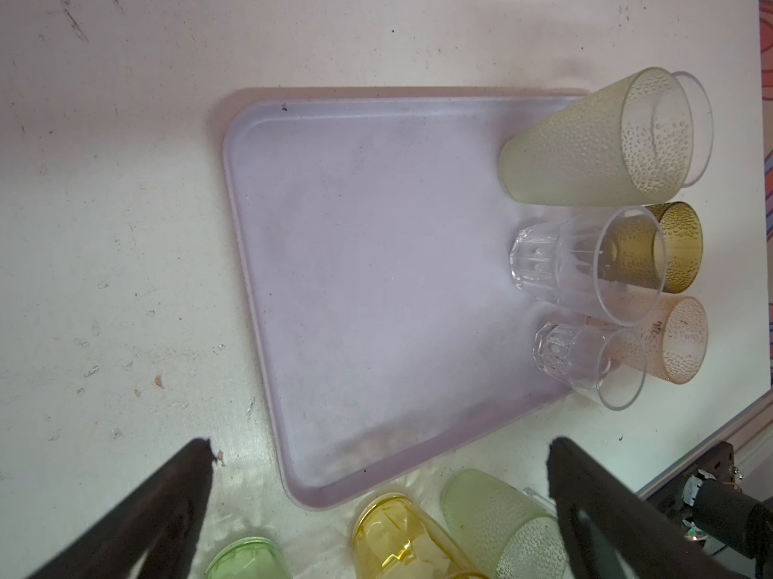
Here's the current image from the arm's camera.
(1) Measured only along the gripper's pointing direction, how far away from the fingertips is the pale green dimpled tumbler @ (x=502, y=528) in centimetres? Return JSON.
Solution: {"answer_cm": 7.8}
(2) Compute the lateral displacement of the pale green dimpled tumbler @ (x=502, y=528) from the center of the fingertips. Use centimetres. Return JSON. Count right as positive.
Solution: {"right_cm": 8.8}
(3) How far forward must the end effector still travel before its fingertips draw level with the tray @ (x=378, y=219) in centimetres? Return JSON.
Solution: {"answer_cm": 19.1}
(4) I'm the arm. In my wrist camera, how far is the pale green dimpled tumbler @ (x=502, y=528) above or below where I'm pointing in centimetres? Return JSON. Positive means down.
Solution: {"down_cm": 18.0}
